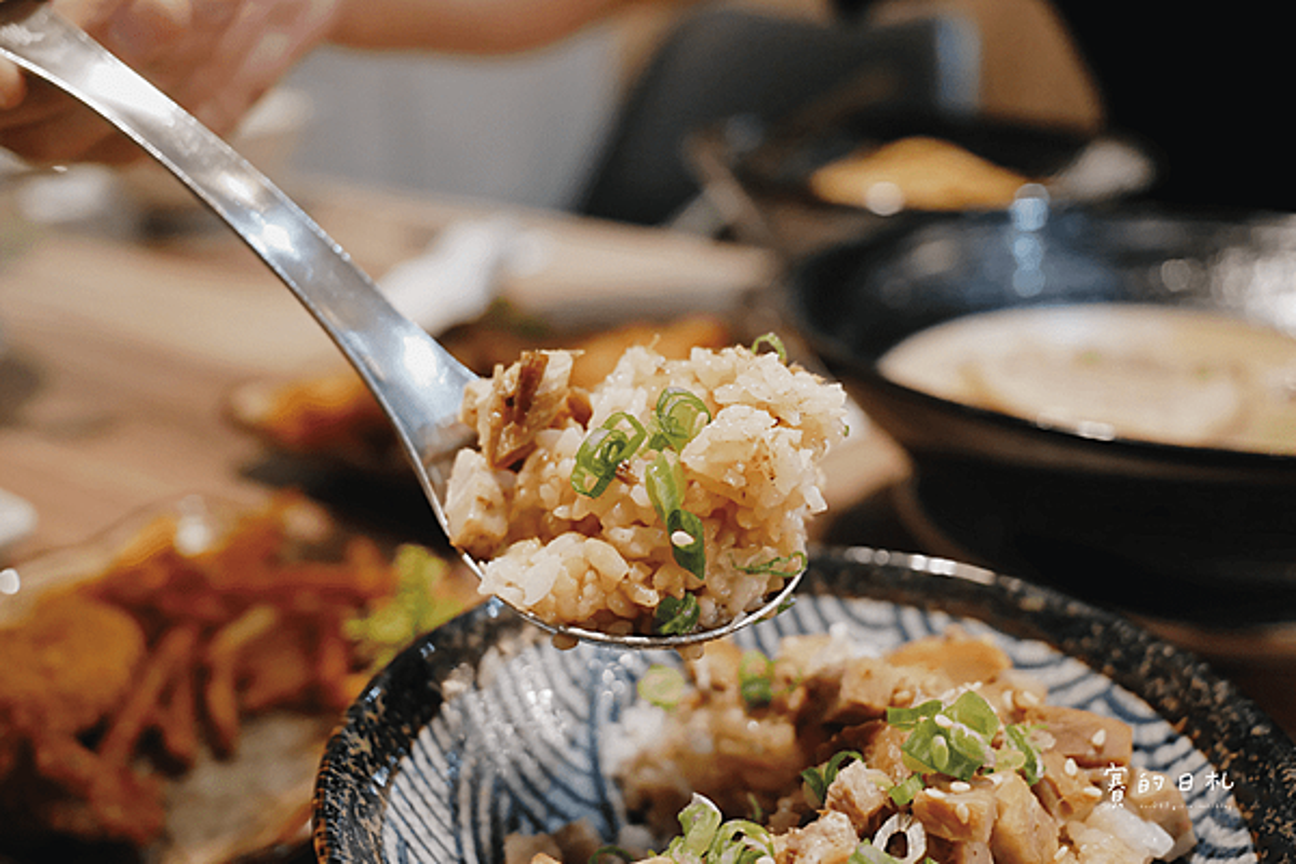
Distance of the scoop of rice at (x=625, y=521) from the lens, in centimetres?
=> Estimated at 25.6 centimetres.
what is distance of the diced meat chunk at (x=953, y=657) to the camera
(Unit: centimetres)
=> Roughly 27.9 centimetres.
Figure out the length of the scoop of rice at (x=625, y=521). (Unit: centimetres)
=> Roughly 6.5 centimetres at its longest.
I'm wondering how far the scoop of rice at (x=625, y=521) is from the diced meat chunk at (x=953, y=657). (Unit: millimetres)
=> Best guess: 67 millimetres.
